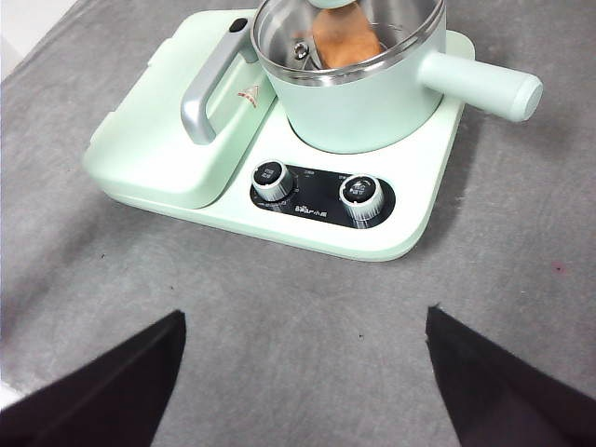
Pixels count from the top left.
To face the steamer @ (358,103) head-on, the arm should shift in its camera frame up.
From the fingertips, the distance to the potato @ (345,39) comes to two hundred seventy-two millimetres.
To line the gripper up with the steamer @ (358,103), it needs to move forty-one millimetres to the right.
